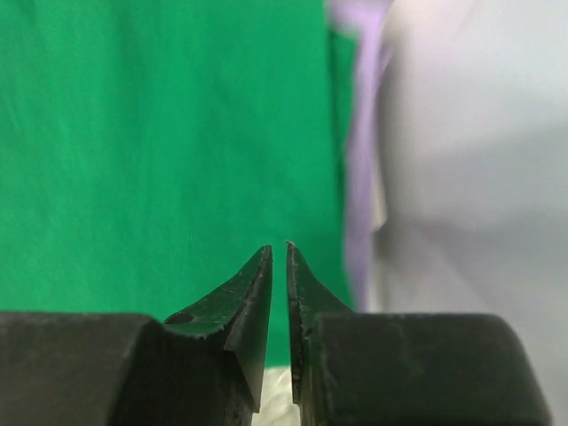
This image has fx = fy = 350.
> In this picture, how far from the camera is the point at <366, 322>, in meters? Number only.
0.03
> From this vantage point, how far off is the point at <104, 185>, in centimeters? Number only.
19
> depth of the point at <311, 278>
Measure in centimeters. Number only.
11
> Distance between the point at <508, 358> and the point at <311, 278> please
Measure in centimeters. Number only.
8
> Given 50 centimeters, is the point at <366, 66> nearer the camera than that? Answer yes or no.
Yes.
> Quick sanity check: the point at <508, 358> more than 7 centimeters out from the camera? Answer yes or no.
No.
